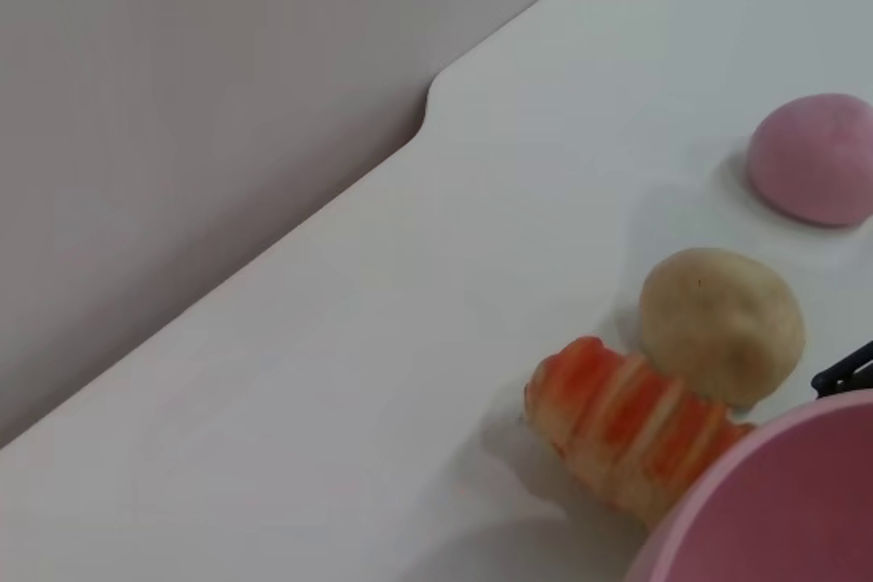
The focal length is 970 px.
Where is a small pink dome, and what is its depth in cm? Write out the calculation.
Location: (813, 155)
Endpoints: (801, 98), (801, 223)
Size in the image = 223 - 98 = 125 px
True size ~ 5.9 cm
Distance = focal length * true size / size in the image = 970 * 5.9 / 125 = 45.8 cm
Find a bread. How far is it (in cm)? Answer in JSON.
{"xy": [632, 416], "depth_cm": 32.5}
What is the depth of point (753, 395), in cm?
38.3
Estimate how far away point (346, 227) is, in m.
0.455
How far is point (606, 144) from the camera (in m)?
0.504
